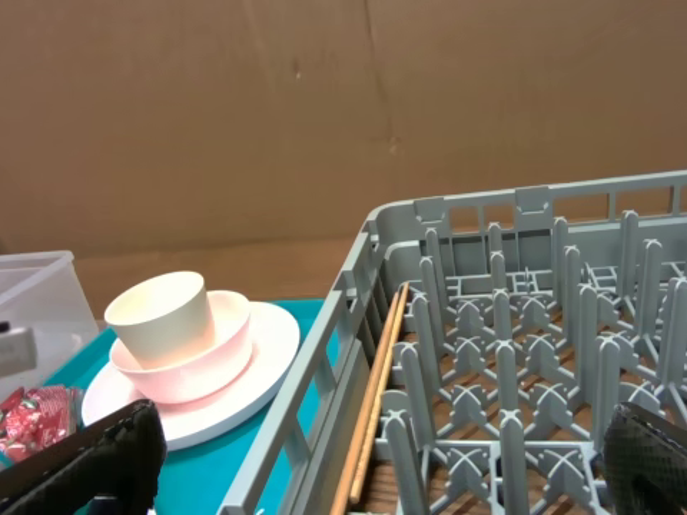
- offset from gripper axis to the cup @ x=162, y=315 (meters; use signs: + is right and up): -0.169, -0.116
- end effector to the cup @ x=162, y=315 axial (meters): 0.228
